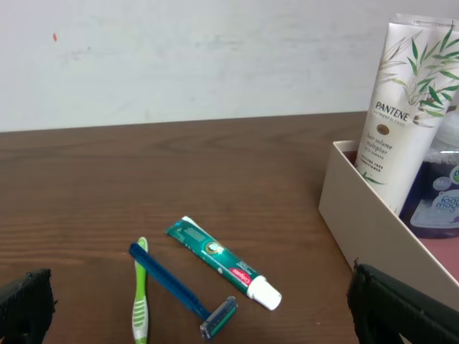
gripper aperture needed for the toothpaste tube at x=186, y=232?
21 millimetres.

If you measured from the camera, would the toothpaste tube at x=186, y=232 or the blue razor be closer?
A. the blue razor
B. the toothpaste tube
A

